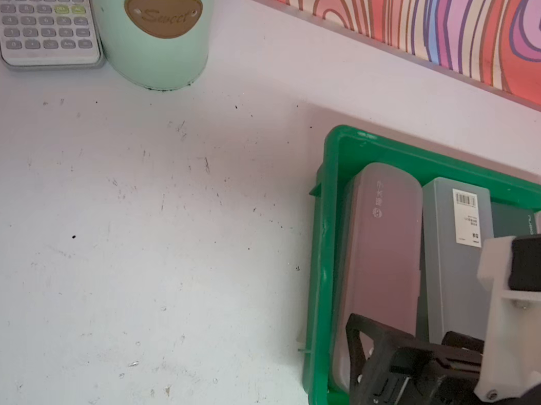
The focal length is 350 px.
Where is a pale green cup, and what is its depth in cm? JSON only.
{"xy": [153, 26], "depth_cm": 27.3}
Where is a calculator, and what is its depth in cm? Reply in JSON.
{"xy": [41, 5], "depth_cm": 31.1}
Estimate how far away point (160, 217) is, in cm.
31.7
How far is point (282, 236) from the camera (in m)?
0.35
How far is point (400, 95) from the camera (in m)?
0.44
